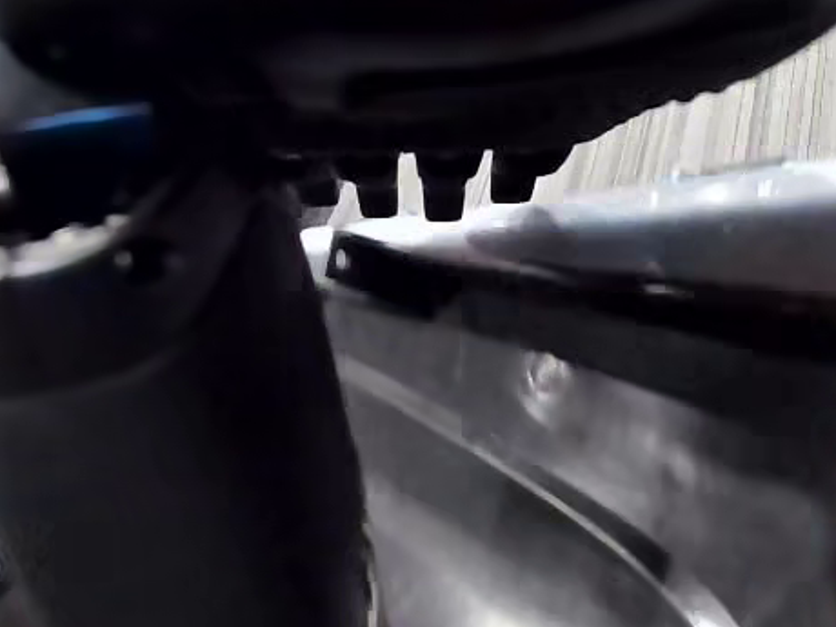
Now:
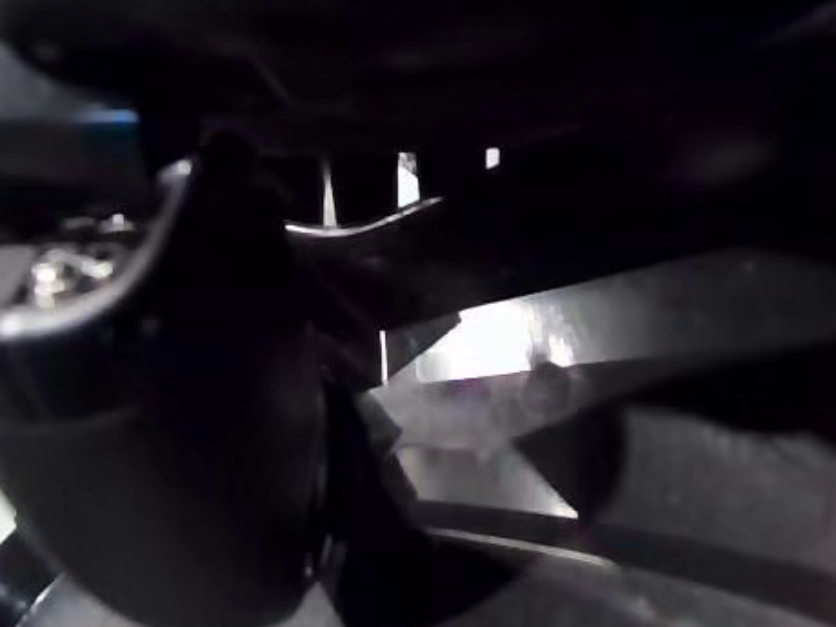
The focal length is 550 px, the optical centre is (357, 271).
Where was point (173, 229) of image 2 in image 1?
moved
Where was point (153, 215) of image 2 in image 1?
moved
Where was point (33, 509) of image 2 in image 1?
on the gripper
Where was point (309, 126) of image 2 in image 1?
on the gripper
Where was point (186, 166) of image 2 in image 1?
moved
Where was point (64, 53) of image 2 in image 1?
on the gripper
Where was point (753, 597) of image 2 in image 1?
out of view
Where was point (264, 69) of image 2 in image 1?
on the gripper
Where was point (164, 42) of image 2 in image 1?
on the gripper
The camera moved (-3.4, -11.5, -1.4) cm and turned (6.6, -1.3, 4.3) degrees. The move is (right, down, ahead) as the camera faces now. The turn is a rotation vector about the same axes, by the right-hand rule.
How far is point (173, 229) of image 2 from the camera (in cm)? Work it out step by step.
Match in image 1: it moved, so can't triangulate
Estimated depth ≈ 6.1 cm
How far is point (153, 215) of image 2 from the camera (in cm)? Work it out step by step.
Match in image 1: it moved, so can't triangulate
Estimated depth ≈ 6.3 cm
